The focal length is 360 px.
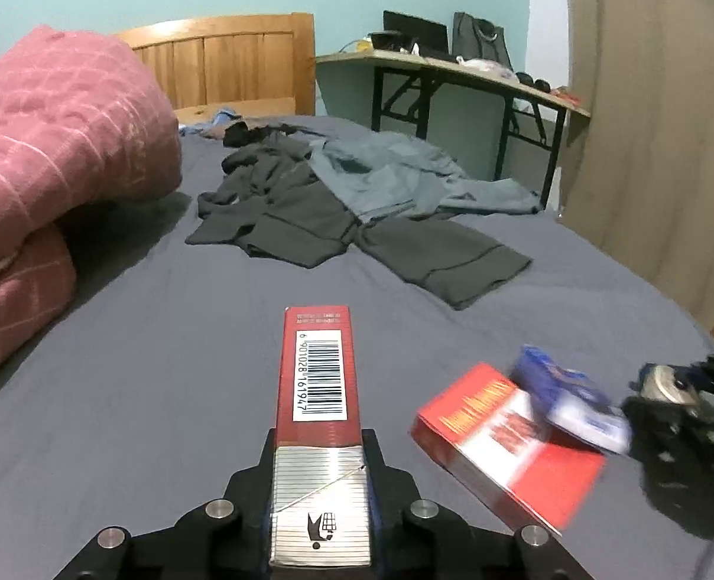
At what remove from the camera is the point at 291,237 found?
342 millimetres

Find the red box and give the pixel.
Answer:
(505,452)

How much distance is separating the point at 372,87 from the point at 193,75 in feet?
2.37

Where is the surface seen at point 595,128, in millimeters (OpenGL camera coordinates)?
(1215, 877, -1482)

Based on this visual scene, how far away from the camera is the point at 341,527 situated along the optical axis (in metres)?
0.07

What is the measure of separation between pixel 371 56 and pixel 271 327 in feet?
3.69

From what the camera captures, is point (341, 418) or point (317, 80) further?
point (317, 80)

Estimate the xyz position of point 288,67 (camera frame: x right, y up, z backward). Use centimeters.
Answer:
(-23.7, 88.5, -125.4)

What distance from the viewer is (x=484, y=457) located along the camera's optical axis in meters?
0.16

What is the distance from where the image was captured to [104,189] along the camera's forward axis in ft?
0.89

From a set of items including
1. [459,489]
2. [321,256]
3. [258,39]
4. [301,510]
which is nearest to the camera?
[301,510]

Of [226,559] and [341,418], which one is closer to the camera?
[226,559]

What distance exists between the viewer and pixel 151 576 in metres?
0.05

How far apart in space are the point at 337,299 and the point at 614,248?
1939 millimetres

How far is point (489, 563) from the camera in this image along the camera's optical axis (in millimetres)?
57

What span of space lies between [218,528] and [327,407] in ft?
0.18

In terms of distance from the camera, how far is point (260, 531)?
0.06 meters

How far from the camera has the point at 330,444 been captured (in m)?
0.10
